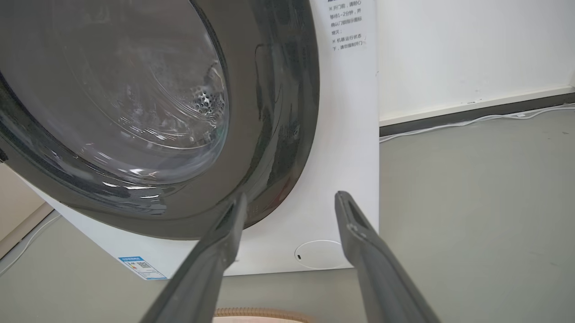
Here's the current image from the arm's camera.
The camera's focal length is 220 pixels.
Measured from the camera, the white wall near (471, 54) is 57 centimeters away.
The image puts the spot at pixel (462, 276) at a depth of 37 centimeters.
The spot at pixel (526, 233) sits 39 centimeters from the camera.
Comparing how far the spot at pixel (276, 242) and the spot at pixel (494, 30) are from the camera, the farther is the spot at pixel (494, 30).
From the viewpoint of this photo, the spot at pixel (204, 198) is 28 centimeters away.
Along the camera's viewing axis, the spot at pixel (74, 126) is 29 centimeters out.
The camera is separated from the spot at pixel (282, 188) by 25 centimeters.
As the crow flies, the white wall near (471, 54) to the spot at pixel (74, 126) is 88 centimeters.
